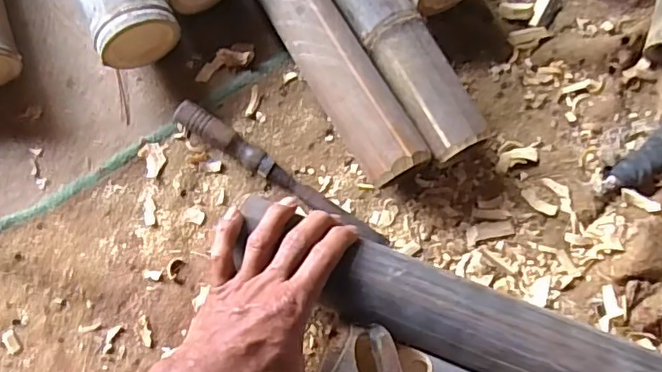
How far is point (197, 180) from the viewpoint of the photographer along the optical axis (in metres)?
0.543

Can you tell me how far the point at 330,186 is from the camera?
547mm

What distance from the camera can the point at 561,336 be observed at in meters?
0.451

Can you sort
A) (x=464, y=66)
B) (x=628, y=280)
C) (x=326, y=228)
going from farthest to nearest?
(x=464, y=66)
(x=628, y=280)
(x=326, y=228)

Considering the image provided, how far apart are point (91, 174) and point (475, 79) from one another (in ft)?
1.298

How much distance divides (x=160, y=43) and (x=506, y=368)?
429 mm

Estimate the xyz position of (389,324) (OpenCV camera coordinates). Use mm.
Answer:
(47, 116, 459)

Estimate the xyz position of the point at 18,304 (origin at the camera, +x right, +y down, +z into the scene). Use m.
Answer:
(-0.306, 0.116, 0.513)

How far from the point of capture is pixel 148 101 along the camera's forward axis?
1.845 feet

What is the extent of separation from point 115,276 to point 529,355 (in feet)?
1.227

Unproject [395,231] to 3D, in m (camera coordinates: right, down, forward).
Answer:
(0.060, 0.044, 0.538)

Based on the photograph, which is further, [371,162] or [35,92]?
[35,92]

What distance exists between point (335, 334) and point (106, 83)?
34.6 centimetres

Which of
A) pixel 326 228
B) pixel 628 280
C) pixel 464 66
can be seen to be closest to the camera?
pixel 326 228

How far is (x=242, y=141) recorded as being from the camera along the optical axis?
53.4cm

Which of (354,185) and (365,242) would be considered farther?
(354,185)

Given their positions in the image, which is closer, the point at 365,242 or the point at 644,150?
the point at 365,242

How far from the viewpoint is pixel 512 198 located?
1.790 feet

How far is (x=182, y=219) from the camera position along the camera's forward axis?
0.534m

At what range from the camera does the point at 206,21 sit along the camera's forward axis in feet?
1.881

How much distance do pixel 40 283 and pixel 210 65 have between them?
273 mm

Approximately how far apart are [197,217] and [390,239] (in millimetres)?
189

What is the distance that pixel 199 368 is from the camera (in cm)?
37.8
